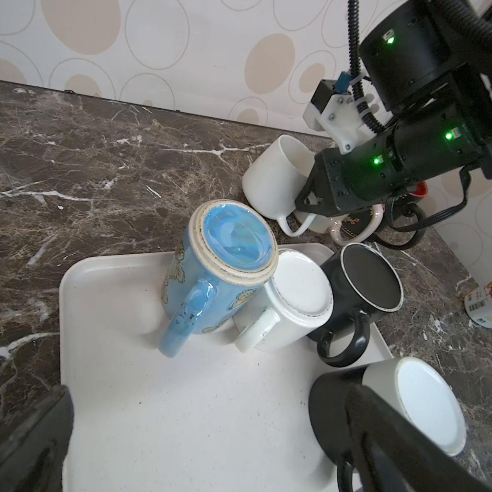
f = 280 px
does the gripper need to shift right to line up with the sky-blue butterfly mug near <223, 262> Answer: Yes
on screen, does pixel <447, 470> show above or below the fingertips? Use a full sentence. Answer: In the camera image, pixel <447, 470> is below the fingertips.
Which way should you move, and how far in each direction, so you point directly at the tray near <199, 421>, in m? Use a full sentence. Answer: Aiming the tool tip at the tray without moving forward requires 0.009 meters to the left and 0.158 meters down.
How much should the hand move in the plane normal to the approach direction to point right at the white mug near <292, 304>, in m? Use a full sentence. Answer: It's 0.078 meters to the right and 0.072 meters down in the gripper's frame.
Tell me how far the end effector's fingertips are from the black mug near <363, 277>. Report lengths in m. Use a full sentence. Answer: The gap between the jaw tips and the black mug near <363, 277> is about 0.254 meters.
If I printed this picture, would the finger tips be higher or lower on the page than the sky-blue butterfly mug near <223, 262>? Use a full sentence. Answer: The finger tips are lower in the picture.
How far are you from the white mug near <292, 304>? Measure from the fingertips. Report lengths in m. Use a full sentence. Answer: From the fingertips, the distance to the white mug near <292, 304> comes to 0.179 meters.
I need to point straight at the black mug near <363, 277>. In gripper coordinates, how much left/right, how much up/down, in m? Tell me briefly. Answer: Go 0.163 meters to the right and 0.069 meters down.
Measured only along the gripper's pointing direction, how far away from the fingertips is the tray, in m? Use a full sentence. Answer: To be level with the tray, the gripper must still advance 0.097 meters.
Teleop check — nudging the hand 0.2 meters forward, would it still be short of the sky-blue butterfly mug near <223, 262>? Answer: No
